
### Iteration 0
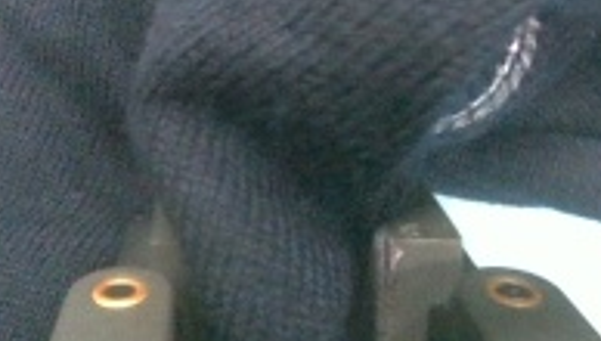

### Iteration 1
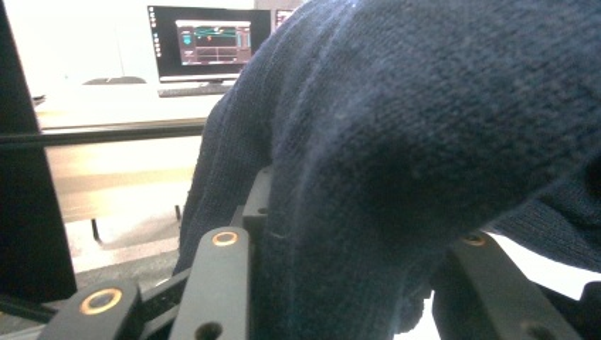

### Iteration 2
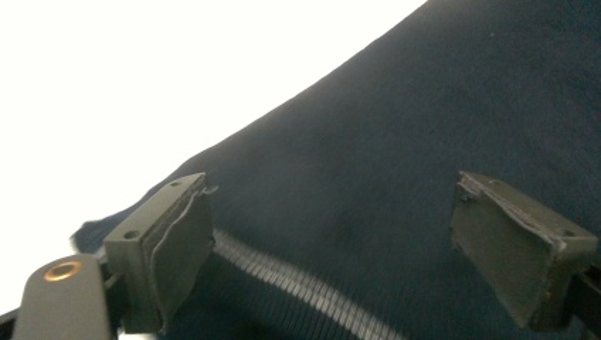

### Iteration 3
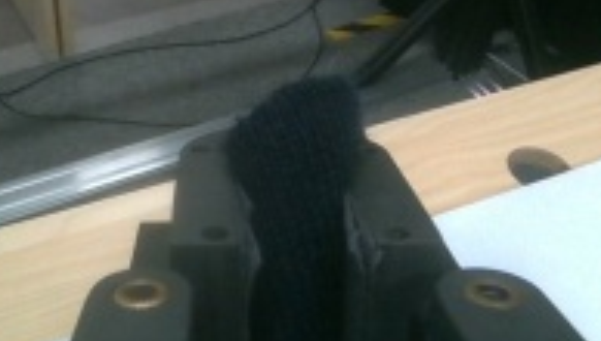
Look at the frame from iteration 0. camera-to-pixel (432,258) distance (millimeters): 72
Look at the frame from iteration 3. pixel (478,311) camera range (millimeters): 72
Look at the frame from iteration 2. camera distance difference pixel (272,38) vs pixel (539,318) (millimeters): 171
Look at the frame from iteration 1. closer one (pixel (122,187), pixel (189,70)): pixel (122,187)
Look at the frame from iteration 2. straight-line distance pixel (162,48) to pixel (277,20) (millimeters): 92
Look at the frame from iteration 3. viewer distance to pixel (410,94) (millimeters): 1623
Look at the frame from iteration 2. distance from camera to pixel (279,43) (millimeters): 235
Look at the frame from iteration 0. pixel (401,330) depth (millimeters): 75
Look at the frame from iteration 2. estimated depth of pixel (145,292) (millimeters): 67
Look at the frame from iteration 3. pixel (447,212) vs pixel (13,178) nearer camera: pixel (447,212)
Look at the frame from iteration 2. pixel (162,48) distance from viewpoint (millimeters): 229
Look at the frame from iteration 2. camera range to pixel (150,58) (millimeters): 223
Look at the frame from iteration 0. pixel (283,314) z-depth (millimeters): 69
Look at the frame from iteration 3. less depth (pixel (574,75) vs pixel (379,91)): pixel (574,75)
